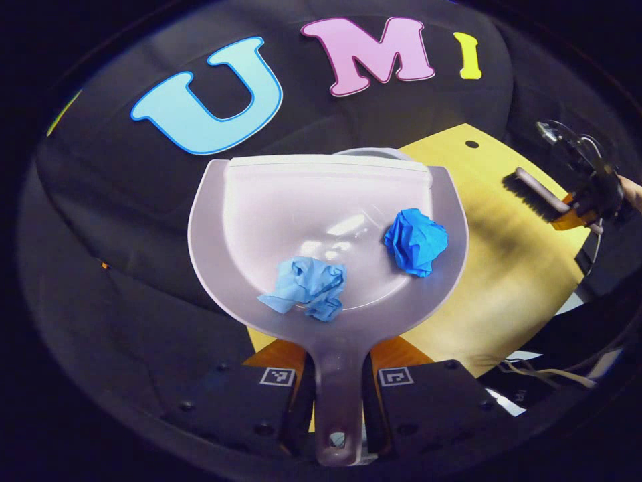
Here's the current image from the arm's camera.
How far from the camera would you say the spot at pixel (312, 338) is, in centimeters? Approximately 10.7 cm
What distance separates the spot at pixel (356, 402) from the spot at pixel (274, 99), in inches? Approximately 16.0 in
